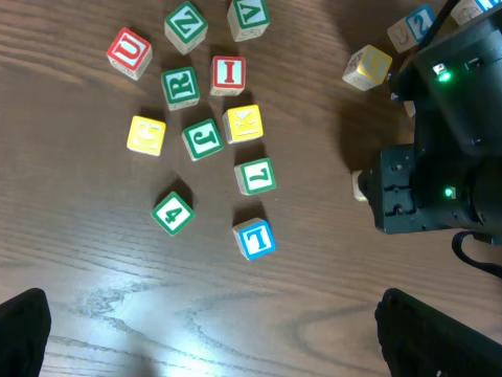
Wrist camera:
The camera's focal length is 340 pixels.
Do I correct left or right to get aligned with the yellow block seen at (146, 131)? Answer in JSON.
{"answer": "left"}

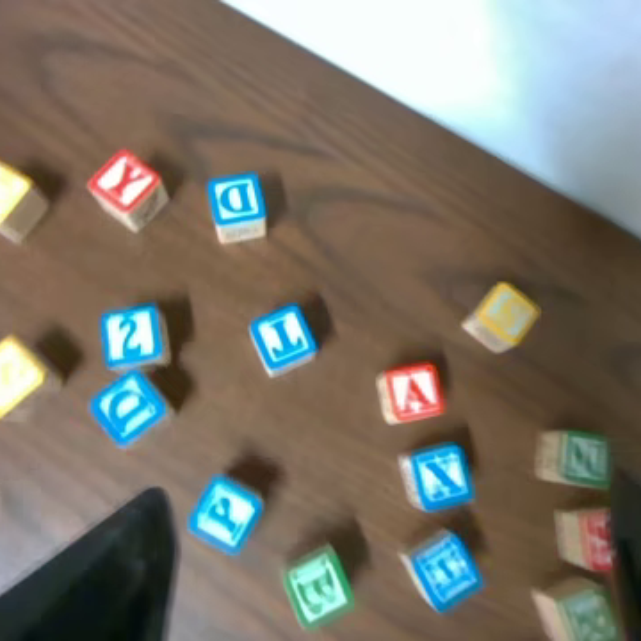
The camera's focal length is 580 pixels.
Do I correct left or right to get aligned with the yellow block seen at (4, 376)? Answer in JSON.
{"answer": "left"}

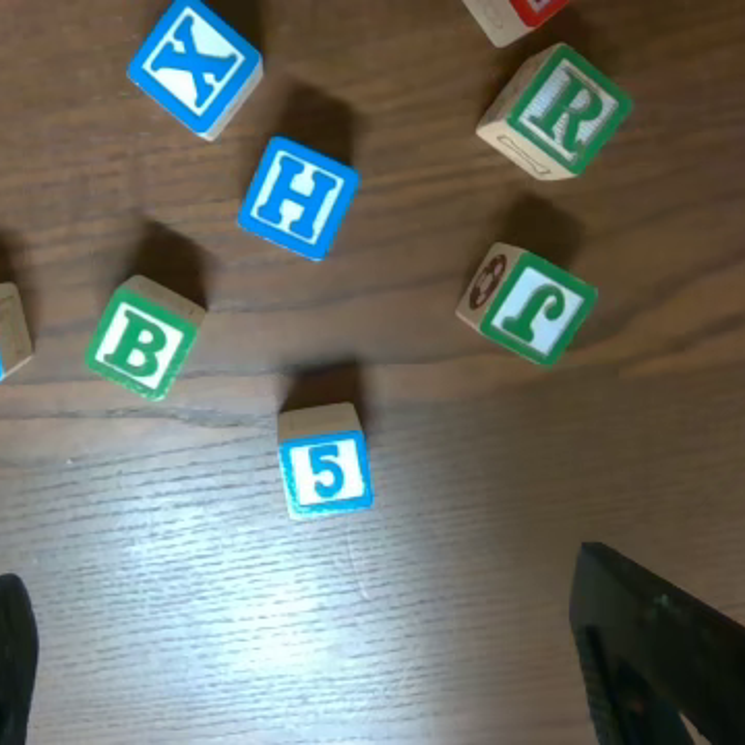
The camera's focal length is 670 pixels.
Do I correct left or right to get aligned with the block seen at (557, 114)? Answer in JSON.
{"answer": "right"}

